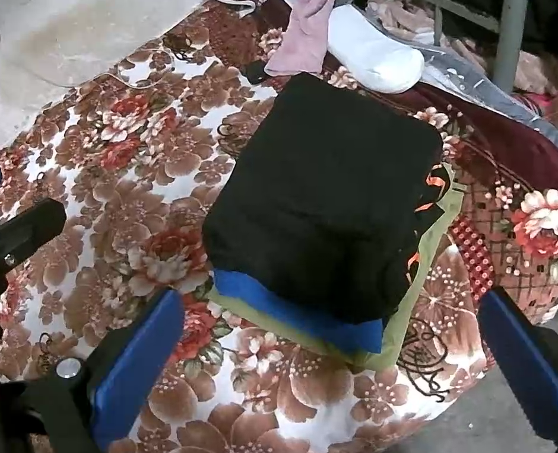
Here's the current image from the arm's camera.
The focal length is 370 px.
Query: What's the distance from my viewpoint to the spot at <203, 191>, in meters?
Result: Approximately 0.781 meters.
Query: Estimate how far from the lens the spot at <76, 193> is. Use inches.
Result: Maybe 35.4 inches.
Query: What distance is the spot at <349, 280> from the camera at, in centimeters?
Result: About 39.0 centimeters.
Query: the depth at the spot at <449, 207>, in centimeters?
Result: The camera is 56.4 centimeters from the spot at <449, 207>.
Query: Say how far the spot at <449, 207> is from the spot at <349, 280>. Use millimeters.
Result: Close to 285 millimeters.
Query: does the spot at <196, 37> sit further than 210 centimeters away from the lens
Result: no
